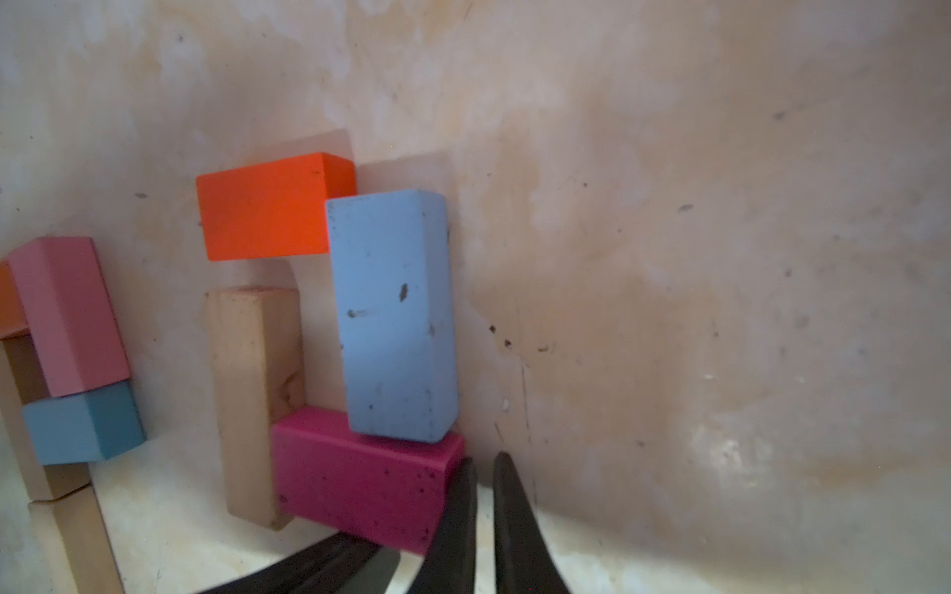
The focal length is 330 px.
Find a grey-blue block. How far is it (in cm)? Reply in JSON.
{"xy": [388, 229], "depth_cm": 8.3}
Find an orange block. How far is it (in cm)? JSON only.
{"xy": [259, 203], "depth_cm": 9.7}
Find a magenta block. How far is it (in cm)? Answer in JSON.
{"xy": [351, 481], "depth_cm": 9.7}
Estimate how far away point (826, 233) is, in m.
0.069
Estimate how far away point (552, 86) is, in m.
0.081
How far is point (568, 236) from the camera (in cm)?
8.4
